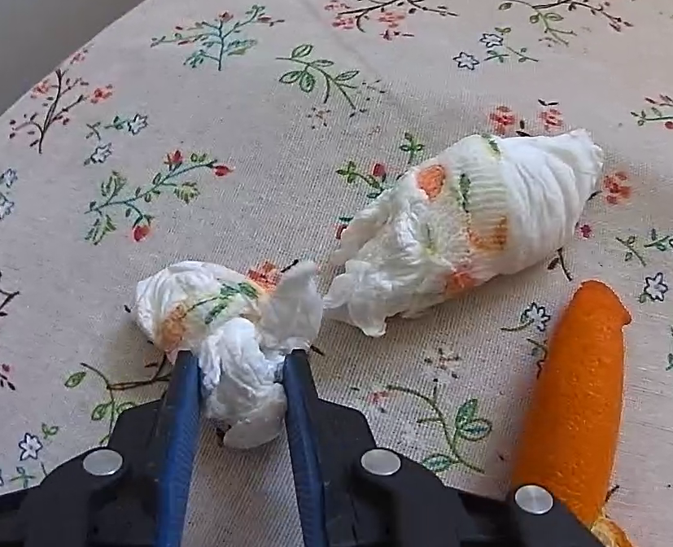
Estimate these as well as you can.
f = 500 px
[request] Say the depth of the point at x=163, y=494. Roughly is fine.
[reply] 7 centimetres
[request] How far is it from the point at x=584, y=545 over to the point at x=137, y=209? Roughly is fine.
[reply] 16 centimetres
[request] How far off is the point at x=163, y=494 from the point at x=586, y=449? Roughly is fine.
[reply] 9 centimetres
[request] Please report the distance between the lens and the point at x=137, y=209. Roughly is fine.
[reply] 16 centimetres
